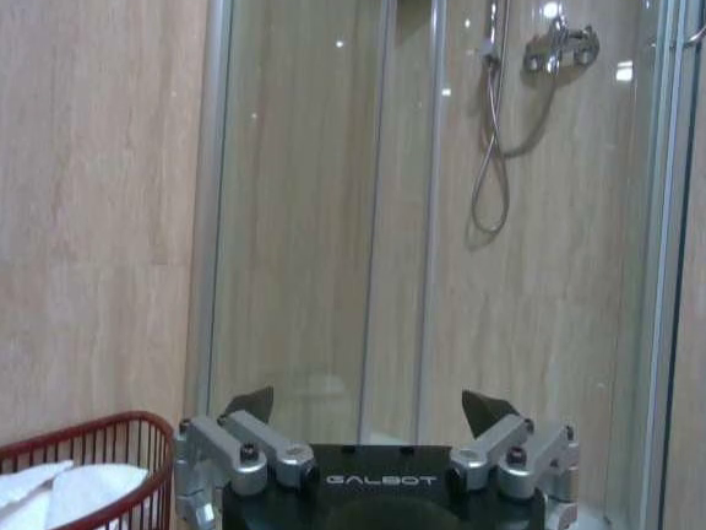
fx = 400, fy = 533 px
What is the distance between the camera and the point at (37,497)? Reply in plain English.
Along the camera's viewing axis, the point at (37,497) is 49.7 centimeters out.
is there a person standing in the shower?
no, nobody's there
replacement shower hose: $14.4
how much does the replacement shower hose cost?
$14.4
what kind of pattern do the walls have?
the walls are beige with faint, streaky vertical markings.
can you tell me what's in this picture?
a robot gripper is in front of a glass shower enclosure with a chrome tap and hose, and a reddish basket holding something white sits at the lower left.
